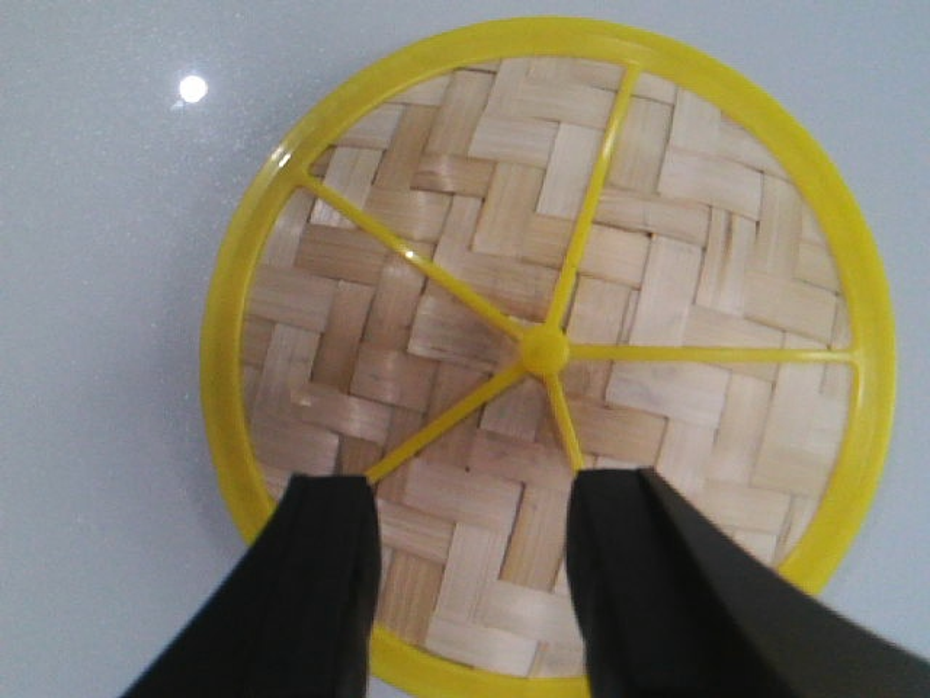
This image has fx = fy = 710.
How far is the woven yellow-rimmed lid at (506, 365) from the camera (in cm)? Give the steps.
Physical span ≈ 21.9 cm
Endpoints: (224, 492), (856, 209)
Span in pixels = √((856 - 224)² + (492 - 209)²) = 692 px
Depth = focal length × physical span / span in pixels = 710 × 21.9 / 692 = 22.5 cm
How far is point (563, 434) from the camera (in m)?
0.206
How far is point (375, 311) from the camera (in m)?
0.217
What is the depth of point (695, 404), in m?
0.209
